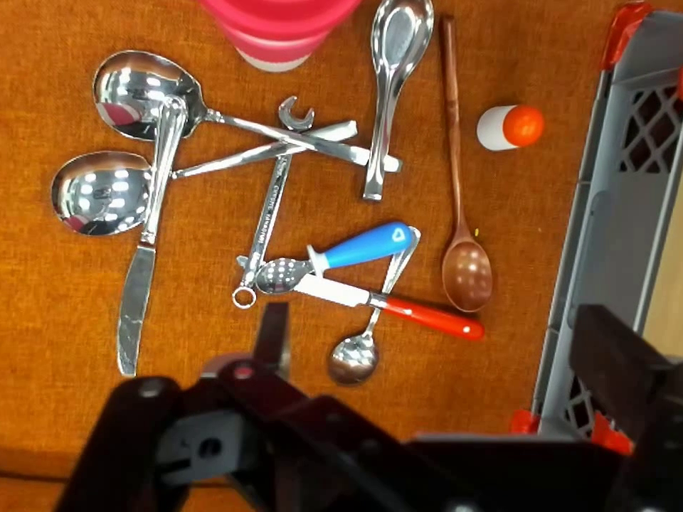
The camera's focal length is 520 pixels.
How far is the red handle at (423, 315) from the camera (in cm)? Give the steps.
Real size ≈ 8.8 cm
Edges: (386, 305), (483, 333)
Apparent size = √((483 - 386)² + (333 - 305)²) = 101 px
Distance from the camera = focal length · real size / apparent size = 520 · 8.8 / 101 = 45.3 cm
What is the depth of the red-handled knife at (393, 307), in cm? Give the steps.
Real size ≈ 16.4 cm
Edges: (299, 281), (483, 333)
Apparent size = √((483 - 299)² + (333 - 281)²) = 191 px
Distance from the camera = focal length · real size / apparent size = 520 · 16.4 / 191 = 44.6 cm
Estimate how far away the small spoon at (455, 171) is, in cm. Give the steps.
Real size ≈ 21.1 cm
Edges: (443, 59), (471, 312)
Apparent size = √((471 - 443)² + (312 - 59)²) = 255 px
Distance from the camera = focal length · real size / apparent size = 520 · 21.1 / 255 = 43.0 cm
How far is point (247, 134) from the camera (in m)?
0.412
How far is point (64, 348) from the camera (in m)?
0.441
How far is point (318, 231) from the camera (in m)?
0.437
